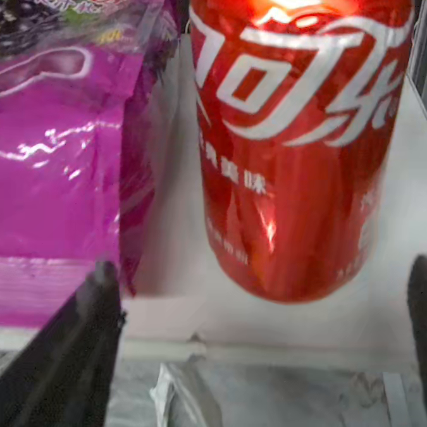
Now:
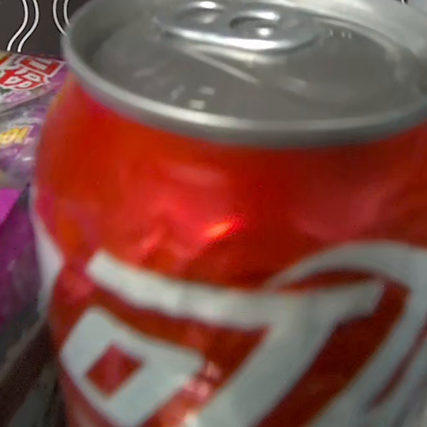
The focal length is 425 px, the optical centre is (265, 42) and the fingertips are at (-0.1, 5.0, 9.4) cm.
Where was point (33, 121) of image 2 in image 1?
[124, 25]
